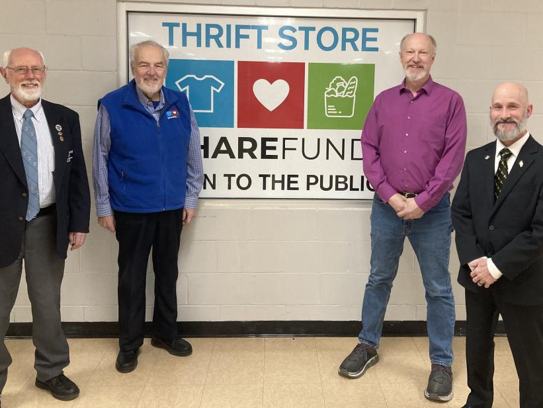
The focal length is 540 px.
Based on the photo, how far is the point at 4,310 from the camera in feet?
7.97

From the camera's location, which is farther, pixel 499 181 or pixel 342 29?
pixel 342 29

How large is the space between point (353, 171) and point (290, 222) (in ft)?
1.61

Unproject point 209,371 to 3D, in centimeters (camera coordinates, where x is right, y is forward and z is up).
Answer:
(-34, 293, -91)

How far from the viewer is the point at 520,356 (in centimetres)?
212

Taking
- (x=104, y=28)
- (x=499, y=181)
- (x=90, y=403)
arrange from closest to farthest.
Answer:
(x=499, y=181) < (x=90, y=403) < (x=104, y=28)

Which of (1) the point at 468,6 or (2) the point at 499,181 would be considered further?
(1) the point at 468,6

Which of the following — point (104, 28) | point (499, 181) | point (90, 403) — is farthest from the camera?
point (104, 28)

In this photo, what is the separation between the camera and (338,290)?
3.41m

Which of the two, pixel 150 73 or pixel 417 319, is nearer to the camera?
pixel 150 73

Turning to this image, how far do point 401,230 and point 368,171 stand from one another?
1.14ft

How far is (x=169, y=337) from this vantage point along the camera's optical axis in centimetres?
316

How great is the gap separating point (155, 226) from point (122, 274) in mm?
322

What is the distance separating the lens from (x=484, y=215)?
83.9 inches

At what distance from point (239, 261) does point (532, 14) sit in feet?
7.46

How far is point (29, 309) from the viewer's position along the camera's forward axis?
10.9ft

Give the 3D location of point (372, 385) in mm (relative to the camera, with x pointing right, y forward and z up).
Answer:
(520, 2799, -930)

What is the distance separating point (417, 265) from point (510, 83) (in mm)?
1540

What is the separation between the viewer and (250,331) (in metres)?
3.42

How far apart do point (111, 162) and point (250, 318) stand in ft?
4.26

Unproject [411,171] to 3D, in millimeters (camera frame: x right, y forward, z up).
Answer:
(683, 2669, 157)

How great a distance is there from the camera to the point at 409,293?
3.42m

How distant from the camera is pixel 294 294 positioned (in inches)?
134
